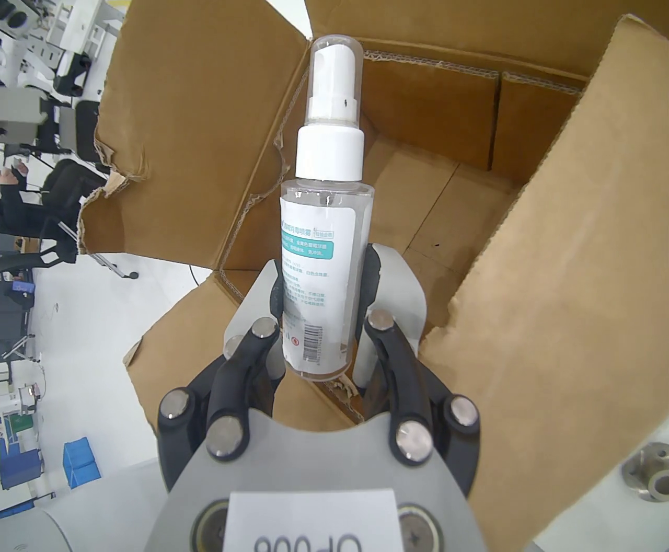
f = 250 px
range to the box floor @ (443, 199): 0.29 m
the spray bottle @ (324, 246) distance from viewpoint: 0.09 m
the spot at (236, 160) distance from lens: 0.22 m
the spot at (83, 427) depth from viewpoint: 2.29 m
